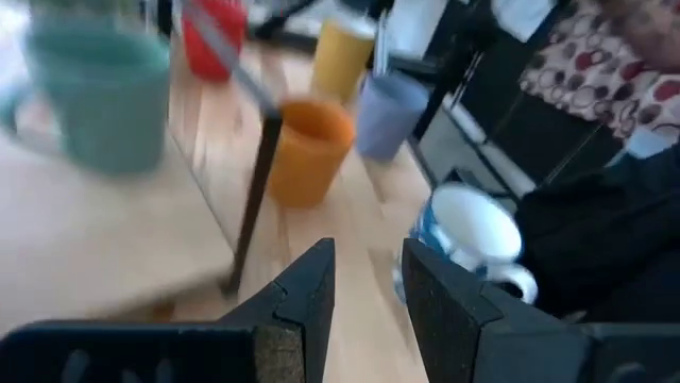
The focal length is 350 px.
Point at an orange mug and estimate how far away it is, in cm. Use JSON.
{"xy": [309, 150], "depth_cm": 32.0}
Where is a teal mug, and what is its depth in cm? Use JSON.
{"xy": [101, 97], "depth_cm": 22.7}
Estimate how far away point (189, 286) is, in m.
0.244
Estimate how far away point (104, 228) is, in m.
0.250
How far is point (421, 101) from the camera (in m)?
0.473
